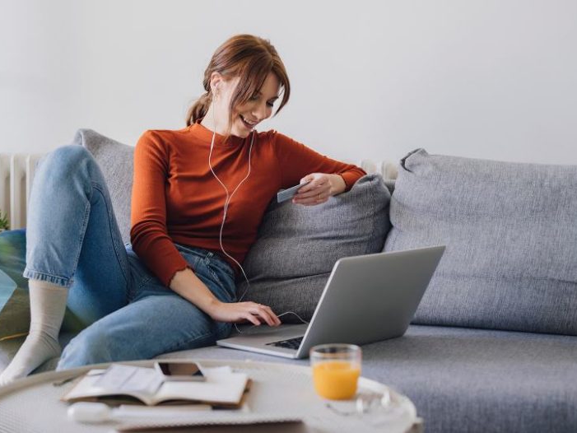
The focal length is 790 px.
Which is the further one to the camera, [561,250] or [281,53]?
[281,53]

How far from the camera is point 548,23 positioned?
7.47ft

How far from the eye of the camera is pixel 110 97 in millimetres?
2858

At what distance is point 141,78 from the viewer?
2801 millimetres

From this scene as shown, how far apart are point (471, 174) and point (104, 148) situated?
3.31 ft

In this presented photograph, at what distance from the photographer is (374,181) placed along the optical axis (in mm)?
2057

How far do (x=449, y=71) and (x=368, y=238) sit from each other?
670 millimetres

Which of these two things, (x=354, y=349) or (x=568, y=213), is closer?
(x=354, y=349)

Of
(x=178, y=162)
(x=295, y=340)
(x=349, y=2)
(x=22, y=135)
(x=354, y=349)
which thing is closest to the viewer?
(x=354, y=349)

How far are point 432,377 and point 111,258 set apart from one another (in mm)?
725

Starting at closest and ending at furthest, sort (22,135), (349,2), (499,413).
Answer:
(499,413) → (349,2) → (22,135)

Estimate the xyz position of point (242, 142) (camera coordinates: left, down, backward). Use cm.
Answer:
(12, -19, -207)

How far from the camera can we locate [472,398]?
1395mm

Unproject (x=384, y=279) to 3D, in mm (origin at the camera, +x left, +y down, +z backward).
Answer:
(-180, 118, -1483)

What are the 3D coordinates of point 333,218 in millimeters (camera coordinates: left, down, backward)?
(-116, 5, -2026)

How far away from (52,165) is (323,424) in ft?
3.11

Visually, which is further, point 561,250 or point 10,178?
point 10,178

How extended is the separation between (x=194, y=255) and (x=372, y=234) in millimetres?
466

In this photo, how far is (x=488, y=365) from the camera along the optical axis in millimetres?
1501

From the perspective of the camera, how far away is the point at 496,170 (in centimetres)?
196

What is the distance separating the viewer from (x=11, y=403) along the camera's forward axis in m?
1.07

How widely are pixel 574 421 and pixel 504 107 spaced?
120cm

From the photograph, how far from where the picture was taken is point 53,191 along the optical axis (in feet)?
5.37
